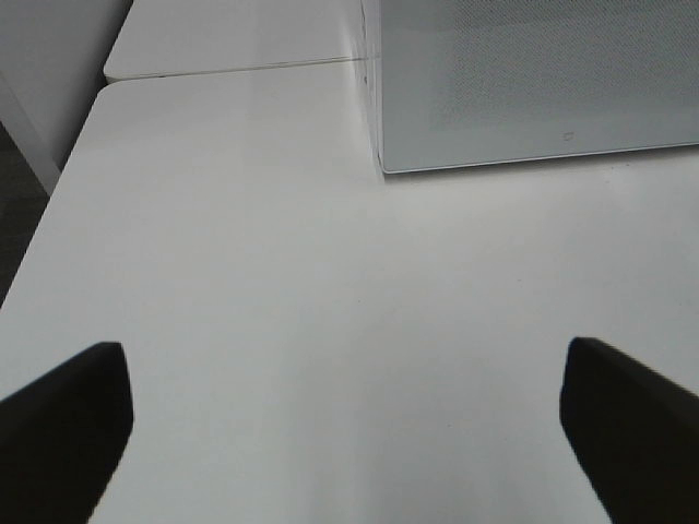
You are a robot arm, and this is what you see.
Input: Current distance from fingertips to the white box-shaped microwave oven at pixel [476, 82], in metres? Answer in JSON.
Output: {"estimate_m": 0.372}
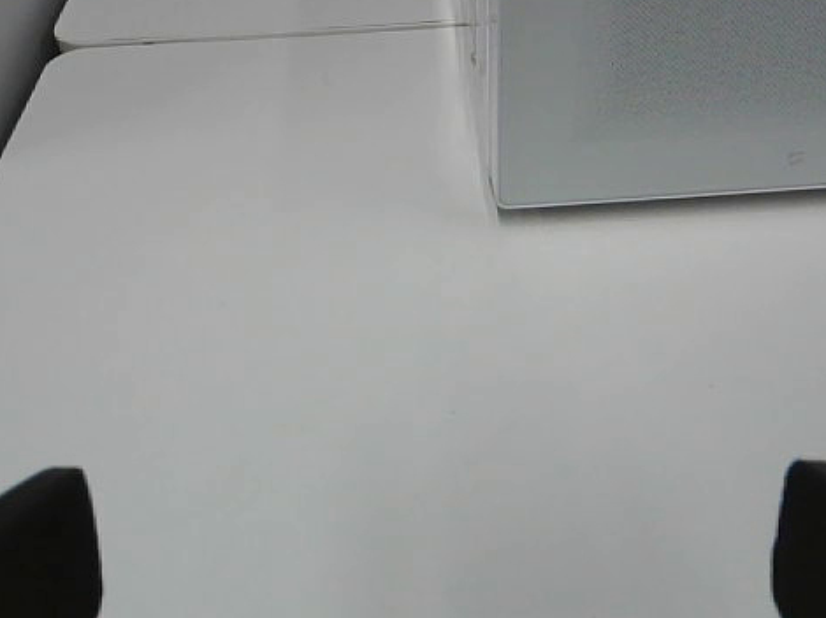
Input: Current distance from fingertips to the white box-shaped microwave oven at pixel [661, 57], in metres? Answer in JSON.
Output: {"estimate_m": 0.362}
